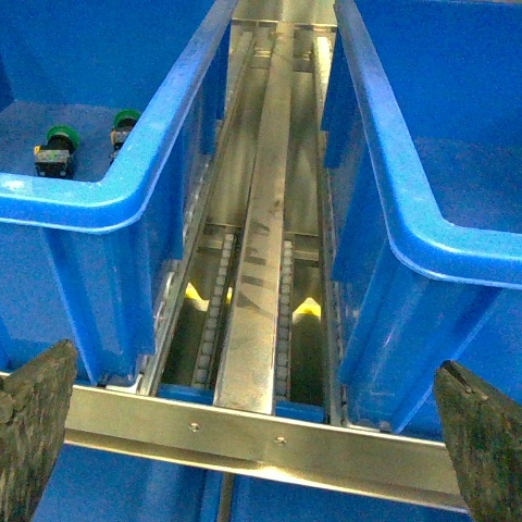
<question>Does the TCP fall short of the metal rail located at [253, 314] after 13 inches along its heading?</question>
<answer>No.</answer>
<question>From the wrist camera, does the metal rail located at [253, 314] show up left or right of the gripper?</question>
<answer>right</answer>
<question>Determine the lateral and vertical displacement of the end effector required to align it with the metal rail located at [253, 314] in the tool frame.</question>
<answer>Right by 0.8 inches, then down by 5.0 inches.</answer>
